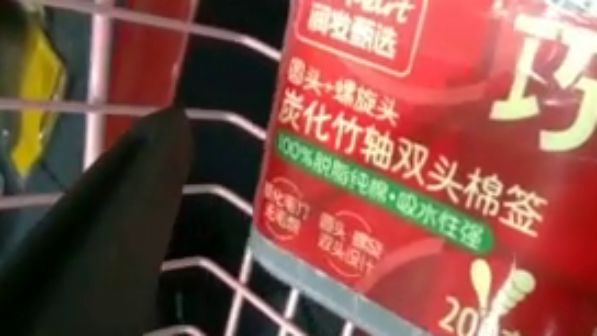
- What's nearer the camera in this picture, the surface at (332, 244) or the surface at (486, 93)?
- the surface at (486, 93)
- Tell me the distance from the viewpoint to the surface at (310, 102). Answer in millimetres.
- about 187 millimetres
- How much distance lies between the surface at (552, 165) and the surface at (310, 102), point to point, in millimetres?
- about 65 millimetres
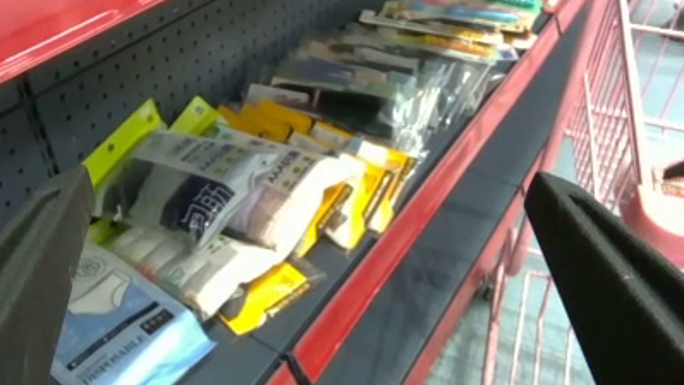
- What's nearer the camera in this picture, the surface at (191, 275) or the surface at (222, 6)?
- the surface at (191, 275)
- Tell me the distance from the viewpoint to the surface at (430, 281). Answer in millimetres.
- about 1051 millimetres
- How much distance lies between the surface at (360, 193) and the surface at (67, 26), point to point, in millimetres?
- about 469 millimetres
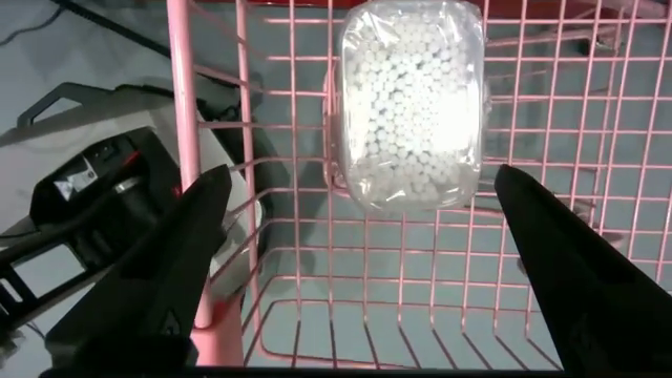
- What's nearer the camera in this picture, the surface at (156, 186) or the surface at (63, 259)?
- the surface at (156, 186)
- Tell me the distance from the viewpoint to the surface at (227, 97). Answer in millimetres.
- about 768 millimetres
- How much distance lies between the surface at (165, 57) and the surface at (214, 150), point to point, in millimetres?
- about 276 millimetres
